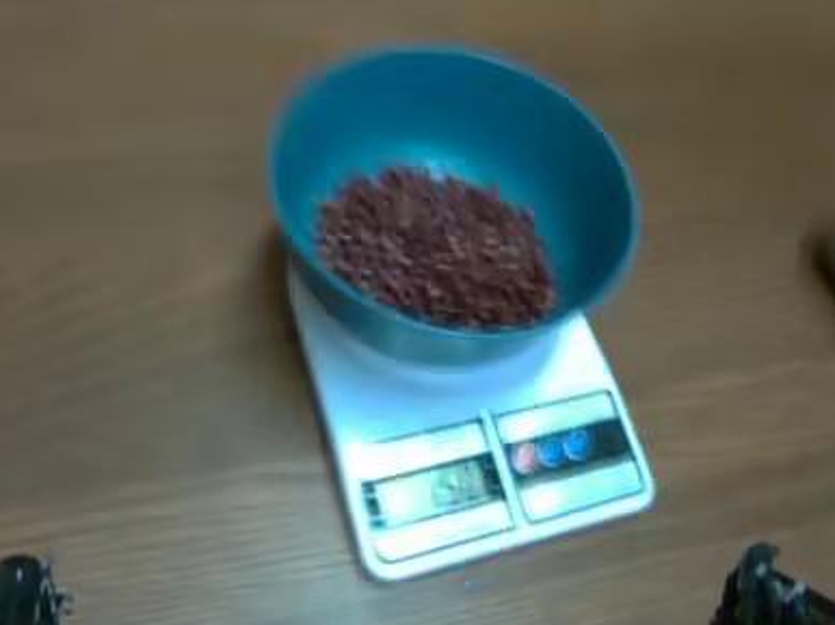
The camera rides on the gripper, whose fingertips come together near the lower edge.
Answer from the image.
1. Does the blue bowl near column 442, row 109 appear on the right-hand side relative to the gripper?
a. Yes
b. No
a. Yes
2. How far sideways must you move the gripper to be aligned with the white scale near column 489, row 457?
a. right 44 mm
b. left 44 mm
a. right 44 mm
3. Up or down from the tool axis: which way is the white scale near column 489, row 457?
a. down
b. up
a. down
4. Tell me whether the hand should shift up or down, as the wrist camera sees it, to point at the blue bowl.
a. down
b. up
b. up
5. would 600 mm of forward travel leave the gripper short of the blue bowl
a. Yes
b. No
b. No
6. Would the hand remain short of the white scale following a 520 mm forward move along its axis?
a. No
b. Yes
a. No
